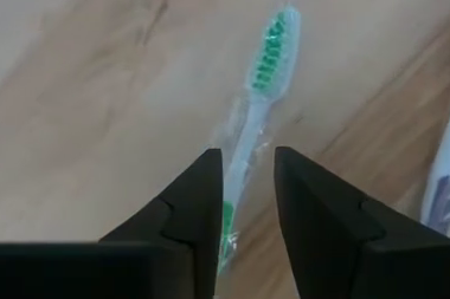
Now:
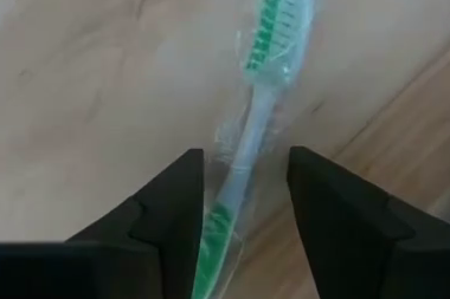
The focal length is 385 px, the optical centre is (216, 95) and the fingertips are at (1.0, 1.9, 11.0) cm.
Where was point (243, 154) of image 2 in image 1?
[239, 159]
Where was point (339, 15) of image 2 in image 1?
[322, 40]
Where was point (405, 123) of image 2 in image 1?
[375, 131]
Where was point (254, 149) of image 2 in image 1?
[247, 154]
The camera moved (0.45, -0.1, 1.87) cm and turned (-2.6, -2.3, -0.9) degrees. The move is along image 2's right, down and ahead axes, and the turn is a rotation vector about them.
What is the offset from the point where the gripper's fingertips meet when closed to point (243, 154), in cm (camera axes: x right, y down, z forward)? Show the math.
Same point in image 1: (239, 159)
Lens distortion: small
Corrected for the turn = (239, 159) rotated by (2.6, 2.3, 0.9) degrees = (253, 142)
Parallax in y = 142 − 154 = -12 px
Pixels from centre = 142 − 95 = 47 px
Depth = (focal length × move down − pixels from centre × move ahead) / parallax = (385 × (-0.1) − 47 × 1.87) / (-12) = (-38.5 − 87.89) / (-12) = -126.39 / (-12) = 10.5 cm
Right of the camera = (x − centre x) × depth / focal length = (243 − 216) × 10.5 / 385 = 0.7 cm
Down from the camera = (y − centre y) × depth / focal length = (154 − 95) × 10.5 / 385 = 1.6 cm
From the fingertips = (right, down, depth) − fingertips = (0.7, 1.6, 10.5) − (1.0, 1.9, 11.0) = (-0.3, -0.3, -0.5) cm
Is that point where the fingertips would close? yes
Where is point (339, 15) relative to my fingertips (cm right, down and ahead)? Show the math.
Same point in image 1: (322, 40)
Lens distortion: small
Corrected for the turn = (322, 40) rotated by (2.6, 2.3, 0.9) degrees = (341, 23)
Parallax in y = 23 − 15 = 8 px, too small to triangulate
Estimated depth ≈ 10.7 cm
Right of the camera = (x − centre x) × depth / focal length = (339 − 216) × 10.7 / 385 = 3.4 cm
Down from the camera = (y − centre y) × depth / focal length = (15 − 95) × 10.7 / 385 = -2.2 cm
From the fingertips = (right, down, depth) − fingertips = (3.4, -2.2, 10.7) − (1.0, 1.9, 11.0) = (2.4, -4.1, -0.3) cm
Is that point where the fingertips would close? no
